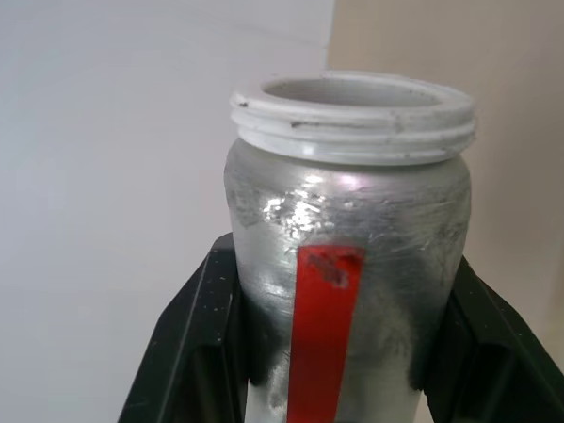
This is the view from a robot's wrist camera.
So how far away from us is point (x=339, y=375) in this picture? About 6.3 centimetres.
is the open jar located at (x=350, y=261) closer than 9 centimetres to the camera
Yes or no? Yes.
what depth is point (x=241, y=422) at About 6.8 centimetres.
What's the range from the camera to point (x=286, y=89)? About 7.1 centimetres.
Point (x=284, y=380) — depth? About 6.7 centimetres.
